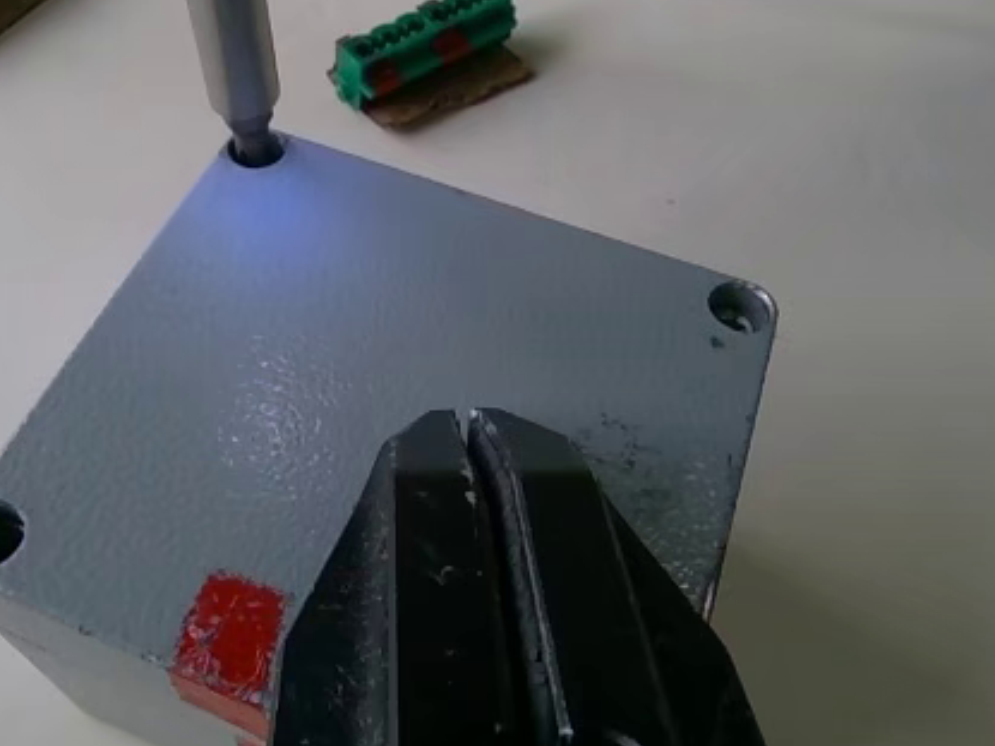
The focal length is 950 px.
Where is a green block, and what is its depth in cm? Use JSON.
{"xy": [459, 25], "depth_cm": 20.7}
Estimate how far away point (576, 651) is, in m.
0.061
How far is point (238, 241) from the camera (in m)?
0.120
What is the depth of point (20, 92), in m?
0.208
